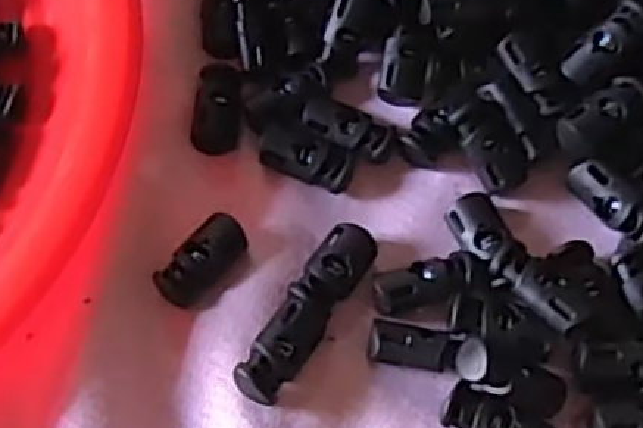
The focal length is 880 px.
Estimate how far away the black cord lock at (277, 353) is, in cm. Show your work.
Endpoints: (319, 298), (246, 398)
Real span ≈ 3.2 cm
Apparent span = √((319 - 246)² + (398 - 298)²) = 124 px
Distance from the camera = focal length · real span / apparent span = 880 · 3.2 / 124 = 22.7 cm
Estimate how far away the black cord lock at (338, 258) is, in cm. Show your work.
Endpoints: (366, 229), (316, 294)
Real span ≈ 2.2 cm
Apparent span = √((366 - 316)² + (294 - 229)²) = 82 px
Distance from the camera = focal length · real span / apparent span = 880 · 2.2 / 82 = 23.6 cm
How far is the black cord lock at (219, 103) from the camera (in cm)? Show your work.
Endpoints: (225, 63), (211, 157)
Real span ≈ 2.9 cm
Apparent span = √((225 - 211)² + (157 - 63)²) = 95 px
Distance from the camera = focal length · real span / apparent span = 880 · 2.9 / 95 = 26.9 cm
